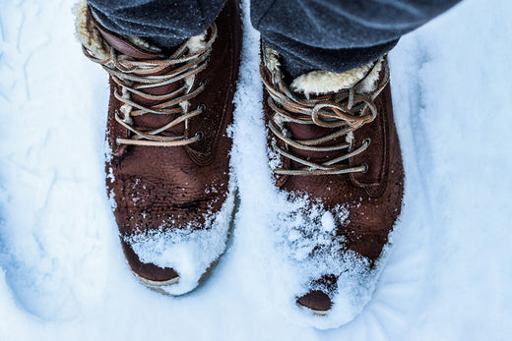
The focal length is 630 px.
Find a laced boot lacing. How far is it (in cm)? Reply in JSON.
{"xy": [155, 79], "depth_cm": 48.7}
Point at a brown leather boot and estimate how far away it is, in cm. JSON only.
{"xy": [334, 178], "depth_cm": 51.6}
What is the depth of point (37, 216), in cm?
63.5
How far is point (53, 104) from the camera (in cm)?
65.4
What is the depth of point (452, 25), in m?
0.606
